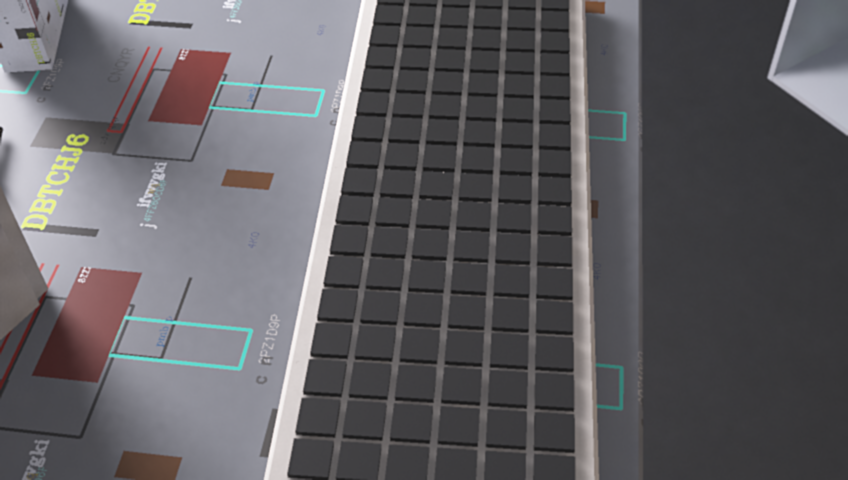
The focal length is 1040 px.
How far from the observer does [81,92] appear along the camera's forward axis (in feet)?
1.895

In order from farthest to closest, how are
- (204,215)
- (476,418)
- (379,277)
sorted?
1. (204,215)
2. (379,277)
3. (476,418)

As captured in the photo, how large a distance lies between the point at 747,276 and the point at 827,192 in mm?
219

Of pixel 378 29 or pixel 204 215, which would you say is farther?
pixel 378 29

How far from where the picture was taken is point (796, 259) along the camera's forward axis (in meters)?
1.454

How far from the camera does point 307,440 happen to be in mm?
410

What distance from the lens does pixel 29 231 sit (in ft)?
1.672

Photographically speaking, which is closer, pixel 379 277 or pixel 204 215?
pixel 379 277

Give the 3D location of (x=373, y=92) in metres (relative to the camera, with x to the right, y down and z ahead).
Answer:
(-0.027, -0.078, 0.547)

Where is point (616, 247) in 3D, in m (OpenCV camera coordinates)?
(0.092, 0.004, 0.496)

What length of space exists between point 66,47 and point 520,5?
0.265 meters

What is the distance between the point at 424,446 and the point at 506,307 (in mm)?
76

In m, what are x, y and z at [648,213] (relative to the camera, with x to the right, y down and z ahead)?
(0.329, -0.039, 1.517)

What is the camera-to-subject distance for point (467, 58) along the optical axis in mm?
569

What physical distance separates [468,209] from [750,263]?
105.6 cm

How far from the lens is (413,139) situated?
523 millimetres

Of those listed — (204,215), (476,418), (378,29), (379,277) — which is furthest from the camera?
(378,29)

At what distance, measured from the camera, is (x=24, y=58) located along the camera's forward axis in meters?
0.583

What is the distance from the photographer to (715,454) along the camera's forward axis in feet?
4.118

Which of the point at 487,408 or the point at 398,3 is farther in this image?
the point at 398,3

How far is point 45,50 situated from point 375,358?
28.6 cm

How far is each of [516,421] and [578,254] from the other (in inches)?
3.77

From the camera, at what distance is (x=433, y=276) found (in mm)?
464
